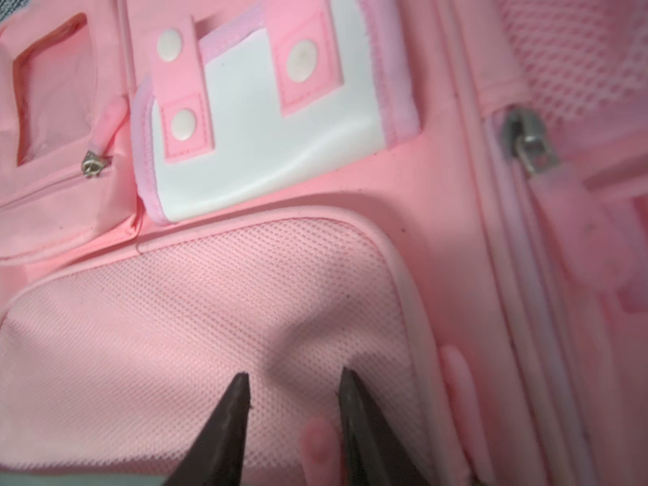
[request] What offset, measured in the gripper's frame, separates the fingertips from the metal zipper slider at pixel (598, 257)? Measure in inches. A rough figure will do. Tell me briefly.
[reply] I'd say 3 inches right, 2 inches up and 0 inches back.
